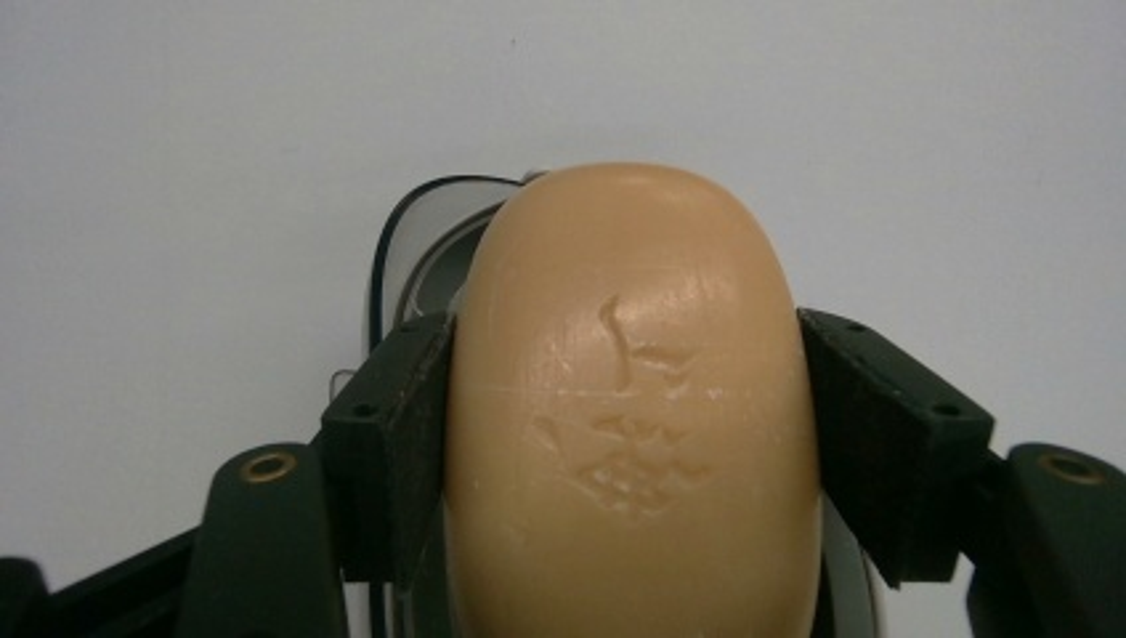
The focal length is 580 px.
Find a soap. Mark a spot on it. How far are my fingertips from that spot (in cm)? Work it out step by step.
Where the fingertips would meet: pixel (612, 357), depth ~ 11.4 cm
Soap: pixel (636, 485), depth ~ 7.6 cm
Ahead = object depth - fingertip depth = 7.6 - 11.4 = -3.8 cm
Right of the fingertips ~ 0.0 cm
Down from the fingertips ~ 1.4 cm
Distance = sqrt(ahead**2 + right**2 + down**2) = sqrt((-3.8)**2 + 0.0**2 + 1.4**2) = 4.0 cm
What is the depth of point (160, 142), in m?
0.20
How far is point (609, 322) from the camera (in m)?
0.08
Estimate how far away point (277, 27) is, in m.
0.23
